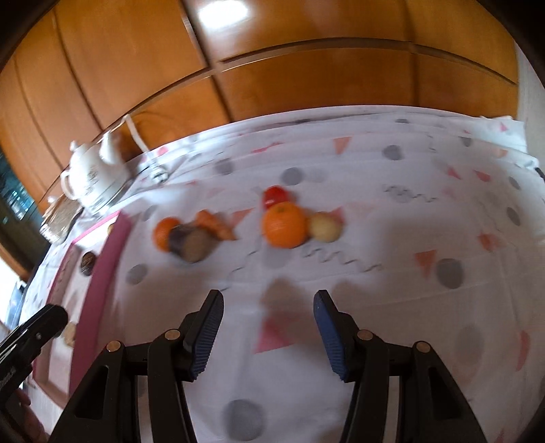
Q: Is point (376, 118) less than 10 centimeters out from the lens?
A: no
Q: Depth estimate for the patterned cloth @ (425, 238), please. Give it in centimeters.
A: Depth: 15 centimeters.
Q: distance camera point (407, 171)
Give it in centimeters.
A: I'd estimate 20 centimeters.
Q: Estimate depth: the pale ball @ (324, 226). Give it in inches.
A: Its depth is about 7 inches.
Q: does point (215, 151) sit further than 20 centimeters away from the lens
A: yes
